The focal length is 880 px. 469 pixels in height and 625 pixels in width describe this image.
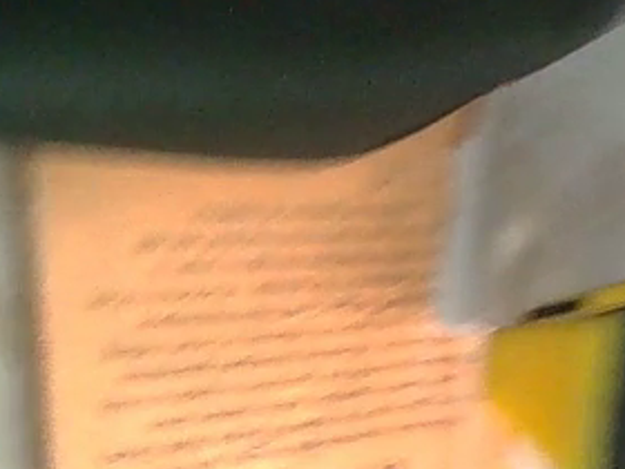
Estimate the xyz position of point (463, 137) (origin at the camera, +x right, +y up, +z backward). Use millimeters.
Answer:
(35, 22, -202)

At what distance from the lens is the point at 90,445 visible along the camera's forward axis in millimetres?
168

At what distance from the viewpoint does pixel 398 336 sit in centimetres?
19.8

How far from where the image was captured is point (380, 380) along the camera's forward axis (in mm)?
197

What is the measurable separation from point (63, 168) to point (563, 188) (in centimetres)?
14.8

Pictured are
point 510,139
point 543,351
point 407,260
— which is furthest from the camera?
point 510,139

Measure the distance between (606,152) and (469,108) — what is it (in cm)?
8.2

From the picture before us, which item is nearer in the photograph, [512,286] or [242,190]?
[242,190]

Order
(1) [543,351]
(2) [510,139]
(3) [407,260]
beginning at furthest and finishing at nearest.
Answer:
(2) [510,139]
(3) [407,260]
(1) [543,351]

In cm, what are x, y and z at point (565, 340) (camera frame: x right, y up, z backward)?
(4.6, -1.9, -15.4)

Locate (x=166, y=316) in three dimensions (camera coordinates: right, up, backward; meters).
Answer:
(-0.028, -0.016, -0.173)

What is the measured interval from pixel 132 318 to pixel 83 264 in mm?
13

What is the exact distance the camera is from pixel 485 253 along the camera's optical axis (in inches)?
9.47

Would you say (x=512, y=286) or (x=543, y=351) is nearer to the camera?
(x=543, y=351)

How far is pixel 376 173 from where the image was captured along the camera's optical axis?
7.58 inches

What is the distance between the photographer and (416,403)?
0.20 metres

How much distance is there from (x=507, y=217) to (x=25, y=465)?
13.9 cm

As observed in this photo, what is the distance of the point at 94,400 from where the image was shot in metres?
0.17

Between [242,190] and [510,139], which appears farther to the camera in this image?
[510,139]

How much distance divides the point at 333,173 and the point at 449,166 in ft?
0.10

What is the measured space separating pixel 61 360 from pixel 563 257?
0.501 feet

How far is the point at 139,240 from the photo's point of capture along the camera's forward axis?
0.557ft

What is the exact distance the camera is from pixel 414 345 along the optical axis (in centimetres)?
20.1
